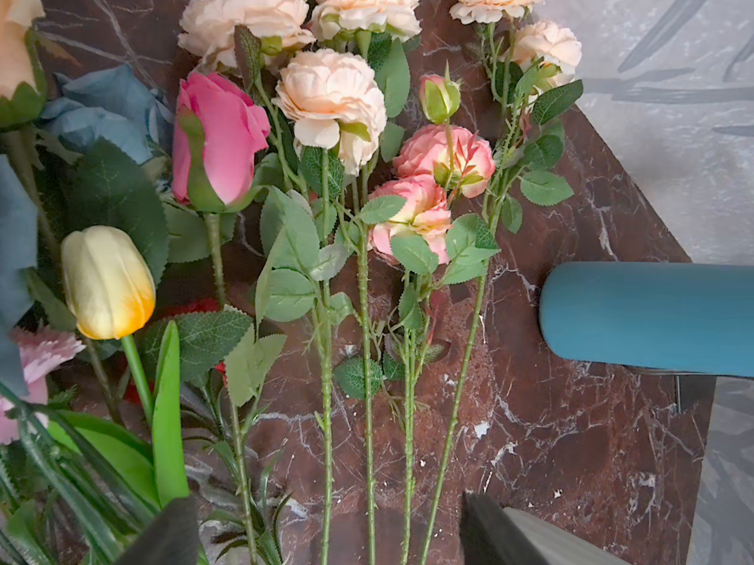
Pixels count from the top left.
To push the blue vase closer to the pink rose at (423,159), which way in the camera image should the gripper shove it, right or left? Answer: left
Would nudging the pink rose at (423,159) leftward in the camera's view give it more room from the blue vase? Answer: yes
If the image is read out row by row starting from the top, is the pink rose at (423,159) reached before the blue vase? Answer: yes
